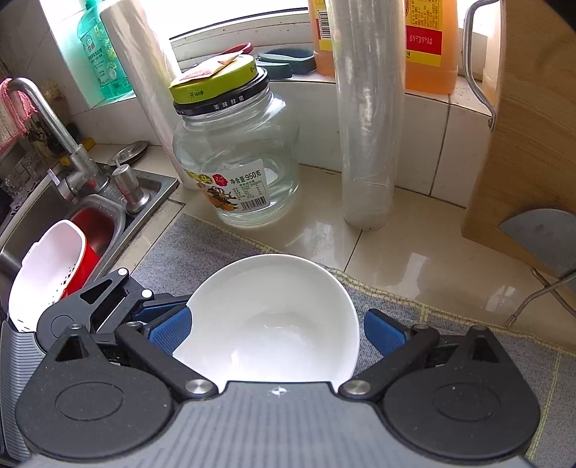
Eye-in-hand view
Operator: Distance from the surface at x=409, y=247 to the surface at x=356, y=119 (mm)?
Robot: 123 millimeters
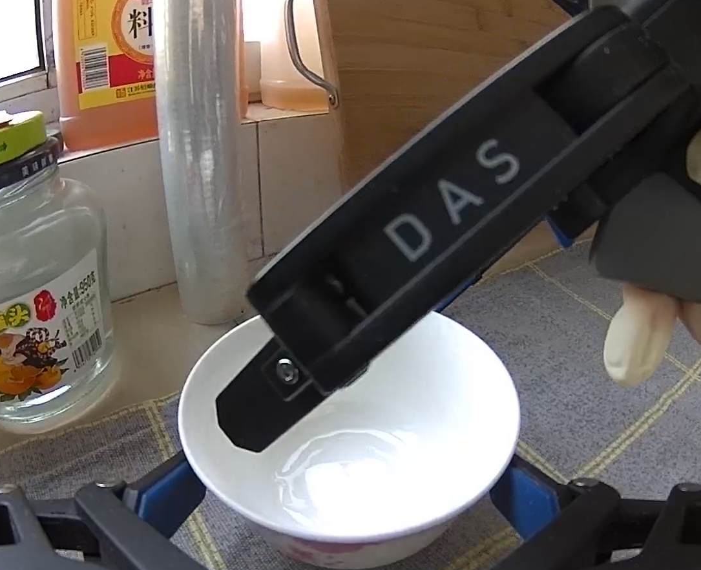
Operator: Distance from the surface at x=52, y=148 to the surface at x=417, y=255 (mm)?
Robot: 209 millimeters
